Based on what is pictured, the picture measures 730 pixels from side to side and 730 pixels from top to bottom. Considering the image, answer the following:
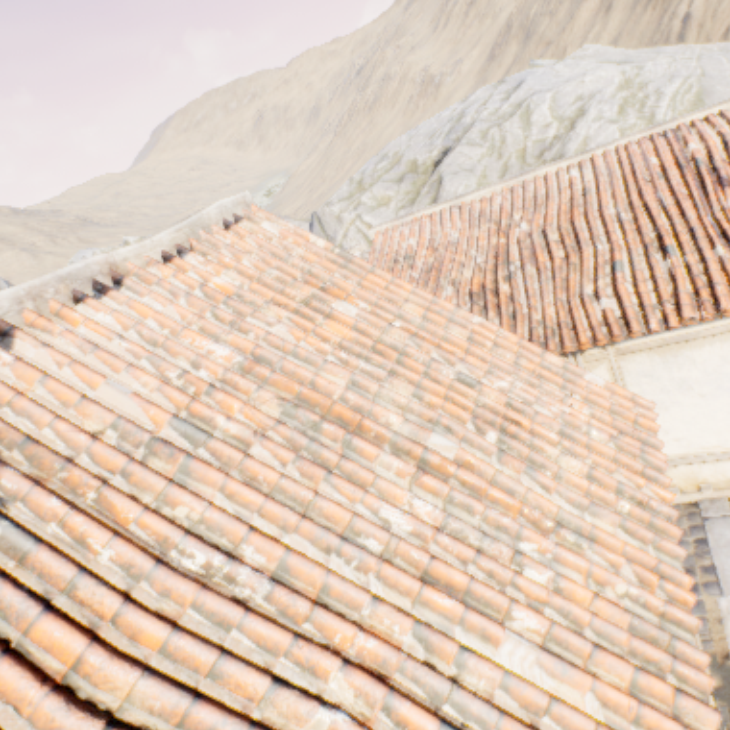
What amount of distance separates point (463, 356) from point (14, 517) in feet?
11.3

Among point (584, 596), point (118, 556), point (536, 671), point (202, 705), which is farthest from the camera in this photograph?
point (584, 596)

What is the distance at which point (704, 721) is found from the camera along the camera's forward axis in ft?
9.97

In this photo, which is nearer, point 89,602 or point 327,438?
point 89,602

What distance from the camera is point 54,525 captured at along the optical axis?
2.64 metres

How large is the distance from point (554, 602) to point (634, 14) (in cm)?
4907

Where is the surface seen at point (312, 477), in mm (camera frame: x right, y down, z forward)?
(-284, 598, 3371)

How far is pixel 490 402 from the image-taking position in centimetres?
459

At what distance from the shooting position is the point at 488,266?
29.3 feet

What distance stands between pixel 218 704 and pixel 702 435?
763cm

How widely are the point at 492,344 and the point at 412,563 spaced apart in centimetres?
265

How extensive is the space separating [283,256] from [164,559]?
3189 mm

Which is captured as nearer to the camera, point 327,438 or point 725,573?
point 327,438

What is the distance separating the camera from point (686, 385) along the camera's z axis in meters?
7.86

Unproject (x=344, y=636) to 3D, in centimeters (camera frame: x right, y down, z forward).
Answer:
(-9, 116, 272)

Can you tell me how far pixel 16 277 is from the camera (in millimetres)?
73131

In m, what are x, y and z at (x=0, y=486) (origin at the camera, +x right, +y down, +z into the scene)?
(-1.56, 0.51, 2.67)

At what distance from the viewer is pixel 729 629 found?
5.42 meters

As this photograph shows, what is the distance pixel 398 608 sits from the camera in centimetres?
292

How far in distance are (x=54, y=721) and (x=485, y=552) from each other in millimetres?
2171

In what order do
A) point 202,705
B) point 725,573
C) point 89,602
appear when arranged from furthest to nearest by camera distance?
point 725,573
point 89,602
point 202,705

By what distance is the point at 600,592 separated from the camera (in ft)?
11.6

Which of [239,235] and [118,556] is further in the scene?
[239,235]
